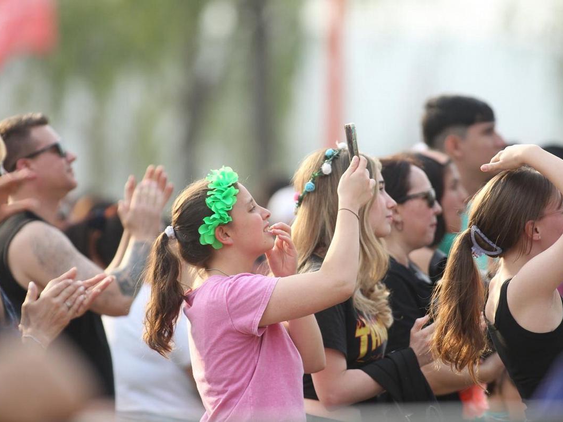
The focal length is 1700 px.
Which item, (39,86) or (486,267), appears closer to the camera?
(486,267)

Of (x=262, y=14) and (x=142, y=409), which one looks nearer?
(x=142, y=409)

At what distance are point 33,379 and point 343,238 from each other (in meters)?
3.37

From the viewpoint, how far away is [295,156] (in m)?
45.0

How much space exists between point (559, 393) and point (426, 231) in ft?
15.6

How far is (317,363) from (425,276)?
2.18m

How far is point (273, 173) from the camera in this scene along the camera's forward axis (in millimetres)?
40219

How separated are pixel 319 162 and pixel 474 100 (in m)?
4.41

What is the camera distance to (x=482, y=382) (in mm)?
8068

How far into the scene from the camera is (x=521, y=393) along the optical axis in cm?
647

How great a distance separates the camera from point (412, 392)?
7.22 meters

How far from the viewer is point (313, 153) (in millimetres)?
7996

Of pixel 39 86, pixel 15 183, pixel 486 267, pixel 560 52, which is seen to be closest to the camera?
pixel 15 183

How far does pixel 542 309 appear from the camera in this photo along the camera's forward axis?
5.98 m

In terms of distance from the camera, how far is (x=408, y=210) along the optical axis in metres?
8.74

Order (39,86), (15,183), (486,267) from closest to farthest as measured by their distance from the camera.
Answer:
(15,183) < (486,267) < (39,86)

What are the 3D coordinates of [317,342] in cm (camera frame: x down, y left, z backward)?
(51, -14, -661)

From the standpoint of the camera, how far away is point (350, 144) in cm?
671

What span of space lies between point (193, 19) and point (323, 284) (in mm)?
37386

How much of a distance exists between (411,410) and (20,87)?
36175mm

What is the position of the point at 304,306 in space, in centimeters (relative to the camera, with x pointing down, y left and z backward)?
(33, -8, -591)

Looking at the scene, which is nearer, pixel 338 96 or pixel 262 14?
pixel 338 96

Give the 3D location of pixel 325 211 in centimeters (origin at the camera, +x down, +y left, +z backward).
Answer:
(0, -20, -750)
